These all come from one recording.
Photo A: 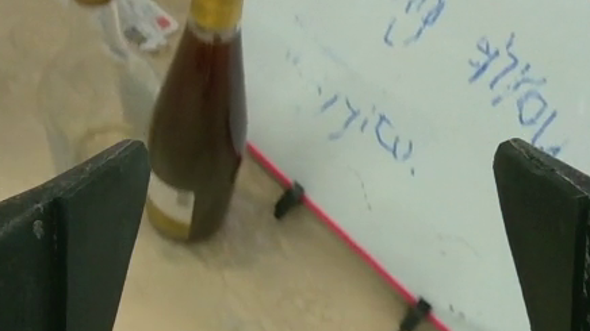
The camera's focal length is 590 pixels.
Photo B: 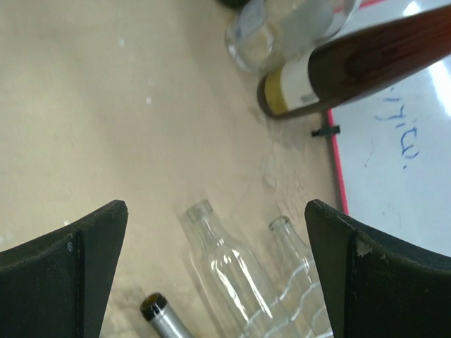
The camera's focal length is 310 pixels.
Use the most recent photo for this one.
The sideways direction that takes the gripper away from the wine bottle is left.
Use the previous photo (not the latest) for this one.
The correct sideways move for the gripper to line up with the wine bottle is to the left.
